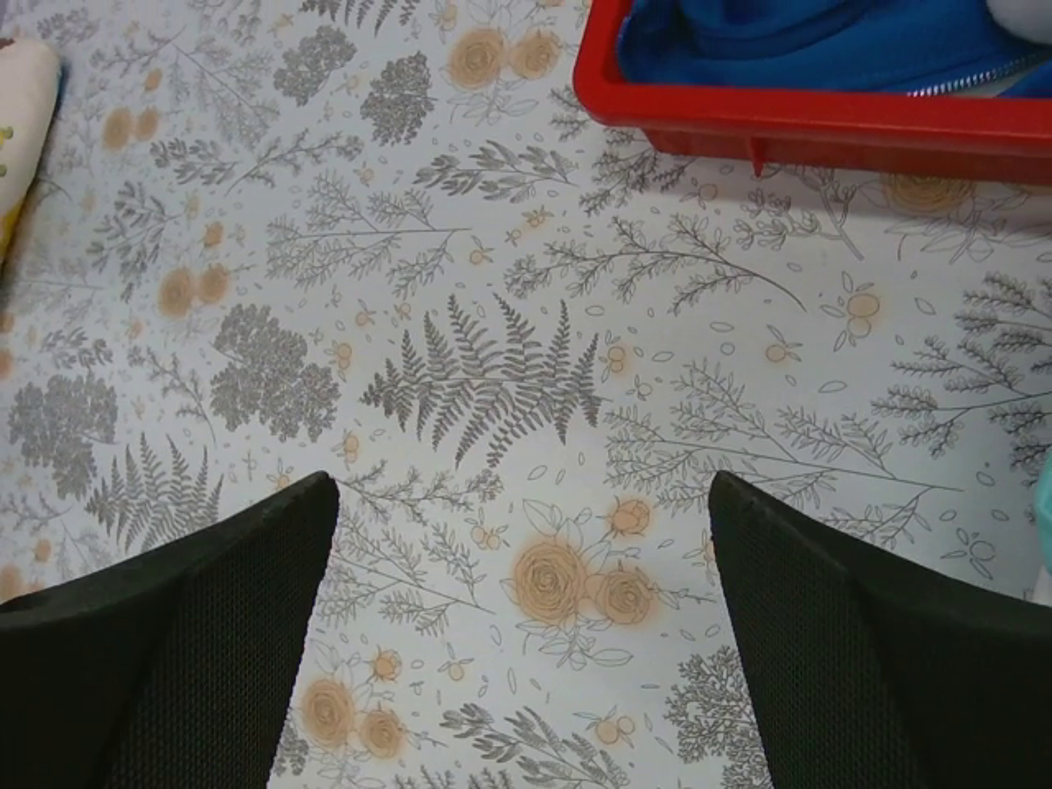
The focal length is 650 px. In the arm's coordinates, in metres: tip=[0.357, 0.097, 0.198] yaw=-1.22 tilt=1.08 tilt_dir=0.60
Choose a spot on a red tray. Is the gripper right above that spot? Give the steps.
Red tray: at (959, 138)
Spot straight below the gripper: (686, 494)
Offset right in the picture ≈ 0.111 m
Offset up in the picture ≈ 0.115 m
Picture right, in the arm's axes = (cos(yaw), sin(yaw)) = (cos(-1.22), sin(-1.22)) = (0.344, -0.939)
Picture up, in the arm's axes = (-sin(yaw), cos(yaw)) = (0.939, 0.344)
Move = offset right × picture right + offset up × picture up = 0.111 × (0.344, -0.939) + 0.115 × (0.939, 0.344) = (0.146, -0.065) m
Target = tip + move = (0.357, 0.097) + (0.146, -0.065) = (0.503, 0.032) m
Distance to move = √(0.146² + (-0.065)²) = 0.160 m
Lined up (within 0.02 m)? 0.160 ≥ 0.02, so no
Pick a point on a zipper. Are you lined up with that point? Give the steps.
Zipper: at (983, 74)
Spot straight below the gripper: (686, 494)
Offset right in the picture ≈ 0.131 m
Offset up in the picture ≈ 0.162 m
Picture right, in the arm's axes = (cos(yaw), sin(yaw)) = (cos(-1.22), sin(-1.22)) = (0.344, -0.939)
Picture up, in the arm's axes = (-sin(yaw), cos(yaw)) = (0.939, 0.344)
Move = offset right × picture right + offset up × picture up = 0.131 × (0.344, -0.939) + 0.162 × (0.939, 0.344) = (0.197, -0.067) m
Target = tip + move = (0.357, 0.097) + (0.197, -0.067) = (0.554, 0.030) m
Distance to move = √(0.197² + (-0.067)²) = 0.208 m
Lined up (within 0.02 m)? 0.208 ≥ 0.02, so no
